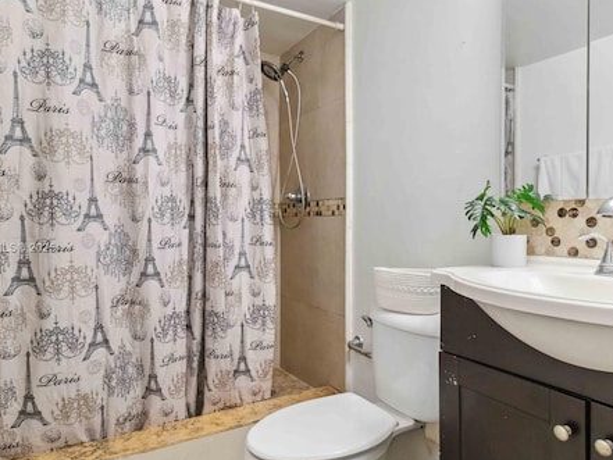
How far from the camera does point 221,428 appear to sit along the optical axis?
1666 millimetres

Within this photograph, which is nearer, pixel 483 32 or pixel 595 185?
pixel 595 185

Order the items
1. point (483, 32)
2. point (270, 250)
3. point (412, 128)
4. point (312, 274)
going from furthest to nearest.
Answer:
point (312, 274), point (270, 250), point (412, 128), point (483, 32)

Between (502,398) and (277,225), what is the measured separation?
203 cm

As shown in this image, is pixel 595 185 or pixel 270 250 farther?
pixel 270 250

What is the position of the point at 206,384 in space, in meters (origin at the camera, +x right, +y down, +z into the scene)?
(-0.44, 0.68, 1.83)

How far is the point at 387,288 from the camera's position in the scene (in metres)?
1.34

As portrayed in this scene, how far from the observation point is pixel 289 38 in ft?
7.87

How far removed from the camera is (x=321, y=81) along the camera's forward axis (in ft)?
7.28

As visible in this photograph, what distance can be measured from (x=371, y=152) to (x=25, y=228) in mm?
1380

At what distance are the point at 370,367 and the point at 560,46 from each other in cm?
138

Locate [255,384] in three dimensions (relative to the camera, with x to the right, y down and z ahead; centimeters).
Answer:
(-24, 72, 190)

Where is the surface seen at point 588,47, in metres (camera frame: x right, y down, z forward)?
(0.76, -0.49, 1.11)

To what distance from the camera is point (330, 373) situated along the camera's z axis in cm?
211

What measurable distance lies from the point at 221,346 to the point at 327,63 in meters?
1.49

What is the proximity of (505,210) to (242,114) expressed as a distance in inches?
47.2

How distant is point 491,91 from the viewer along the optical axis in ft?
4.42

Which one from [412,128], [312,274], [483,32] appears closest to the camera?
[483,32]

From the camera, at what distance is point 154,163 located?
172cm

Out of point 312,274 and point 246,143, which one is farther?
point 312,274

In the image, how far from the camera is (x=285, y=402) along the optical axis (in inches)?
73.7

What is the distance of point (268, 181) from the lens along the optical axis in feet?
6.46

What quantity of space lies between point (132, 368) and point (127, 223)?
0.59 meters
